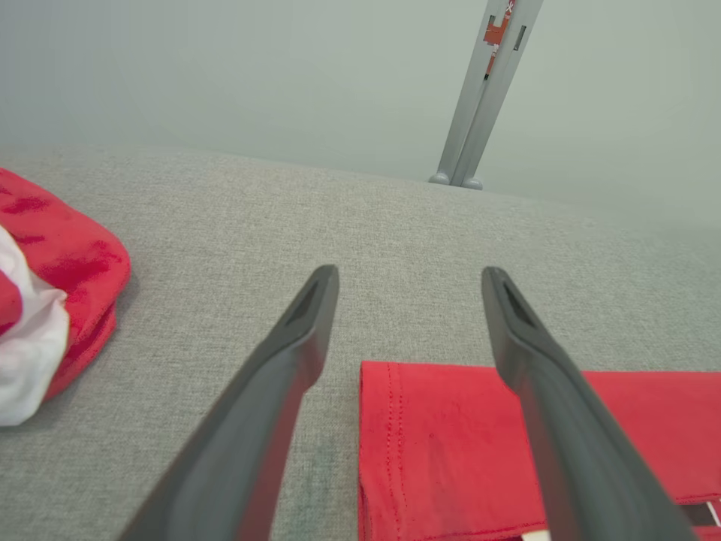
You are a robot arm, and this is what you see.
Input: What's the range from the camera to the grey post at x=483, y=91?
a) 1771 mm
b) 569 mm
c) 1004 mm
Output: b
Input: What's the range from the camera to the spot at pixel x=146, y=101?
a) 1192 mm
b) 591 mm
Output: b
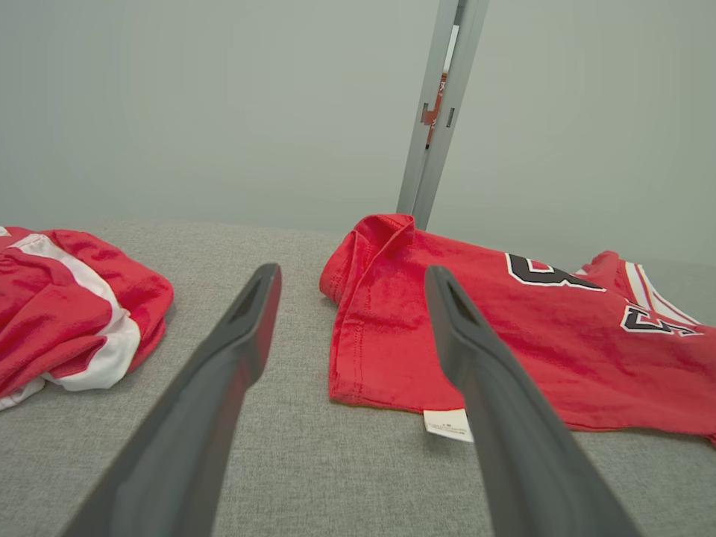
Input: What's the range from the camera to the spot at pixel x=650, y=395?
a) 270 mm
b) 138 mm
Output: a
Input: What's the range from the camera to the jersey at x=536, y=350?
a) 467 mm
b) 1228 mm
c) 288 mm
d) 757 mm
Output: c
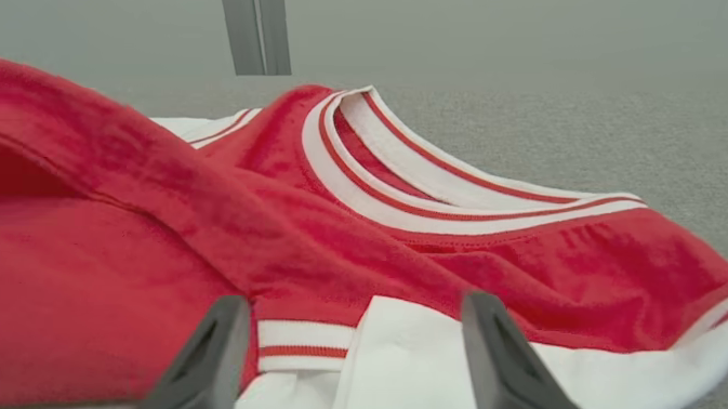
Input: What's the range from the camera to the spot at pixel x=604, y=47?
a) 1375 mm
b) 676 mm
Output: b
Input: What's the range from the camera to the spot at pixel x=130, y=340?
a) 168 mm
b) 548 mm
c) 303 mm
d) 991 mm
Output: a
